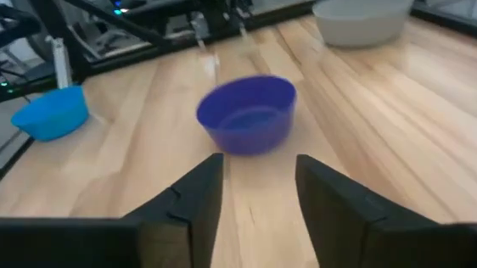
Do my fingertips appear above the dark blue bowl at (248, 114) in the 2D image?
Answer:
no
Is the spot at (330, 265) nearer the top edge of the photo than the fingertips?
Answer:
no
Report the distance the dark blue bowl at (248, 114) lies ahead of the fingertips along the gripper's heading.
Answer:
254 millimeters
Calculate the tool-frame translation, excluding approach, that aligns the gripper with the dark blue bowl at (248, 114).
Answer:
2 millimeters to the right and 73 millimeters down
